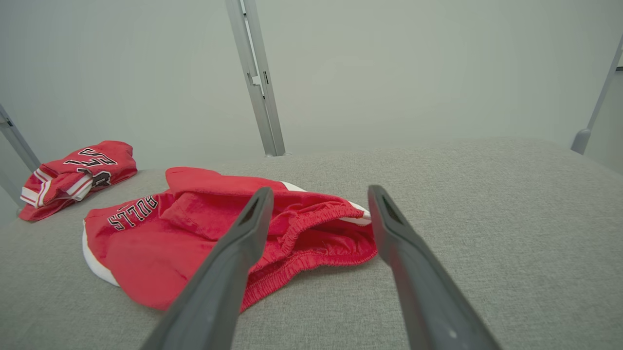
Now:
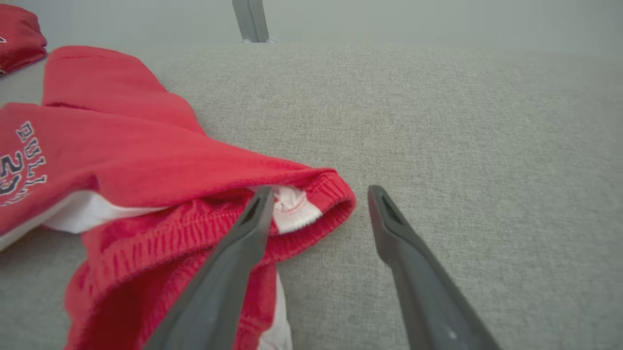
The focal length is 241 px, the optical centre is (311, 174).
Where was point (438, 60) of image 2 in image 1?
[407, 152]
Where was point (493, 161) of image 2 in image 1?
[448, 195]
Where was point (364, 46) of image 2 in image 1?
[361, 150]
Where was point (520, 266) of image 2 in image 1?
[472, 237]
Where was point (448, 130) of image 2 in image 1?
[421, 184]
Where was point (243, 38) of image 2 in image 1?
[266, 154]
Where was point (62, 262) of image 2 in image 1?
hidden
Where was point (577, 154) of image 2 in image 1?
[494, 186]
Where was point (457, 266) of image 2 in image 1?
[440, 241]
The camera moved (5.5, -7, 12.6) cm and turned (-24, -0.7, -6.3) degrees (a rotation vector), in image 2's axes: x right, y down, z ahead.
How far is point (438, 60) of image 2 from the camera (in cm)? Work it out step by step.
Same point in image 1: (407, 152)
Lens distortion: small
Without the rotation = (407, 152) rotated by (24, 0.7, 6.3) degrees = (431, 52)
Disparity in y = 52 - 60 = -8 px, too small to triangulate
Estimated depth ~ 24.7 cm
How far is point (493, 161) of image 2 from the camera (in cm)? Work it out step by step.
Same point in image 1: (448, 195)
Lens distortion: small
Without the rotation = (448, 195) rotated by (24, 0.7, 6.3) degrees = (460, 107)
Disparity in y = 107 - 161 = -54 px
Pixels from centre = 107 - 174 = -67 px
Depth = (focal length * move down - pixels from centre * move ahead) / disparity = (241 * (-7) - (-67) * 12.6) / (-54) = (-1687 - (-844.2)) / (-54) = -842.8 / (-54) = 15.6 cm
